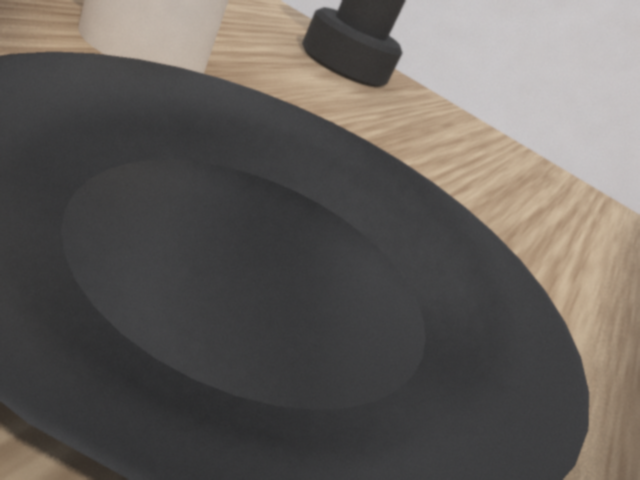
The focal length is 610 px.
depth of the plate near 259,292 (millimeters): 196
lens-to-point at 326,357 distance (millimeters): 183
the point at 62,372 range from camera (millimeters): 123
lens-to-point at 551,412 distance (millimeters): 177
